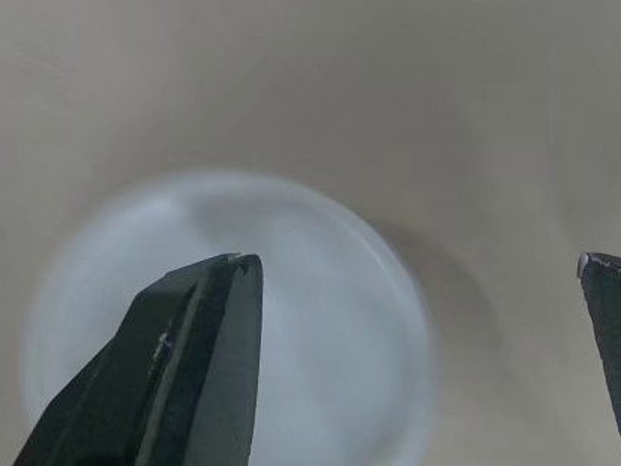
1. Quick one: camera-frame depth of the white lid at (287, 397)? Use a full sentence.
The estimated depth of the white lid at (287, 397) from the camera is 10.1 cm.
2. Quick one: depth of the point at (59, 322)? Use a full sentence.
The estimated depth of the point at (59, 322) from the camera is 10.6 cm.
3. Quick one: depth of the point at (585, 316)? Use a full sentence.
The estimated depth of the point at (585, 316) from the camera is 9.8 cm.
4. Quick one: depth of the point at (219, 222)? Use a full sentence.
The estimated depth of the point at (219, 222) from the camera is 10.7 cm.
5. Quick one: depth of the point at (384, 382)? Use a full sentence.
The estimated depth of the point at (384, 382) from the camera is 9.9 cm.
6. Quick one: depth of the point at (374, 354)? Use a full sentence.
The estimated depth of the point at (374, 354) from the camera is 10.0 cm.
